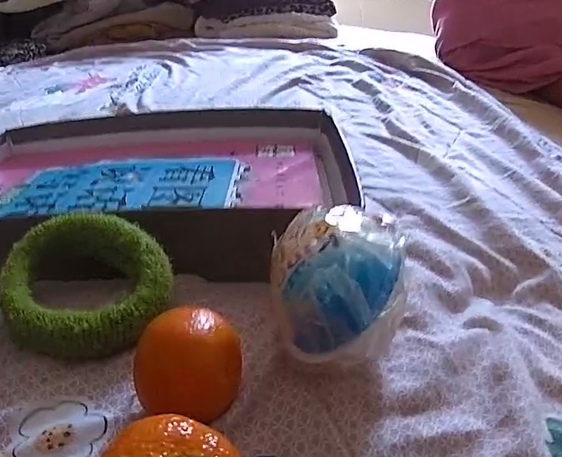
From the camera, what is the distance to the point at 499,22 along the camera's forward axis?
0.776 metres

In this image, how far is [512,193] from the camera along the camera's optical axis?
0.354 m

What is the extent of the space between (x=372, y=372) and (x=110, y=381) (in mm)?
96

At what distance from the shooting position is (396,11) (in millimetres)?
2703

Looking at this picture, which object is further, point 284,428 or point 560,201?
point 560,201

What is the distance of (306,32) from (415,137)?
93.1 centimetres

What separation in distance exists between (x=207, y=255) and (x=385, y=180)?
0.178 metres

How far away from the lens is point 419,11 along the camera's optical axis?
2690 millimetres

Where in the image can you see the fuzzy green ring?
(86, 298)

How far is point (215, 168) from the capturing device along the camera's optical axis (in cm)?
36.2

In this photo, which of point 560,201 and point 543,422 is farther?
point 560,201

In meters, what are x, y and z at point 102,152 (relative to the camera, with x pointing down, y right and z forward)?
(-0.072, -0.152, 0.409)

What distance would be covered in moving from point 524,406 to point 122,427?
0.137 meters

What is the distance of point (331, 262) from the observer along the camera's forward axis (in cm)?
15.0

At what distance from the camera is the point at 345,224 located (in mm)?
162

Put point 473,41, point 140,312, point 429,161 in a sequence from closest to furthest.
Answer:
1. point 140,312
2. point 429,161
3. point 473,41

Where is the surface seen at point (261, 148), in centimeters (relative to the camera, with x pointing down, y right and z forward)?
(-6.6, -1.4, 40.2)

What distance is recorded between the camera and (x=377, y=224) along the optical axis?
169 mm
